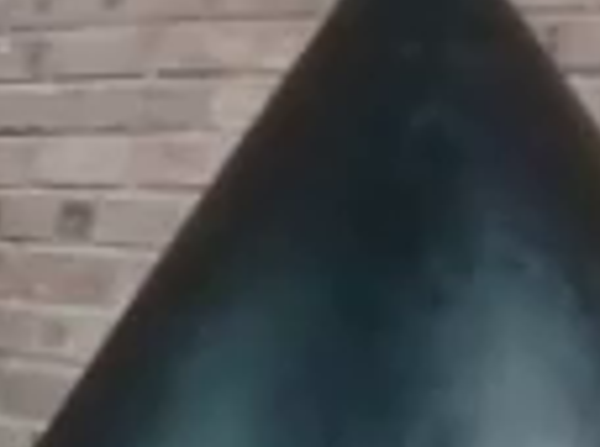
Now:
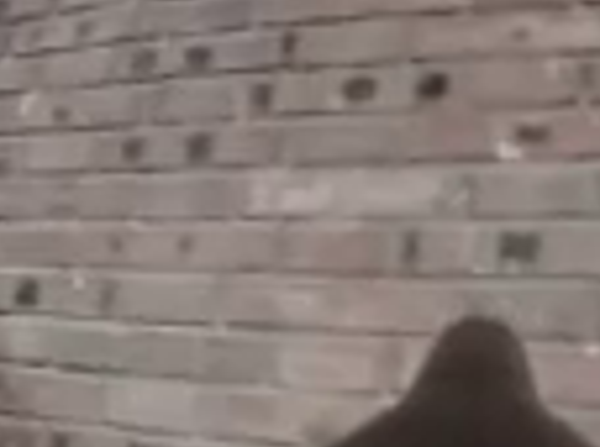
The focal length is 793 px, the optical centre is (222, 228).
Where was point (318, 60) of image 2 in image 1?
out of view
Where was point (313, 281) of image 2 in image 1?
[245, 25]
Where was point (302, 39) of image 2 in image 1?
out of view
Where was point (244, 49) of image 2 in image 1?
out of view
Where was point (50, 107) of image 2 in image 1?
out of view
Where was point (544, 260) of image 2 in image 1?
out of view
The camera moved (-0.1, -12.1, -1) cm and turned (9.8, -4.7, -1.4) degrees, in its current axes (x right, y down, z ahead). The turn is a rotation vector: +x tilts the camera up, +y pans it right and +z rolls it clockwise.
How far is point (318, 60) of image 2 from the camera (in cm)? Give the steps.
Match in image 1: out of view, so can't triangulate
Depth by eye ≈ 88.3 cm
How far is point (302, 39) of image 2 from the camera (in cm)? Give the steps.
Match in image 1: out of view, so can't triangulate
Depth by eye ≈ 89.8 cm
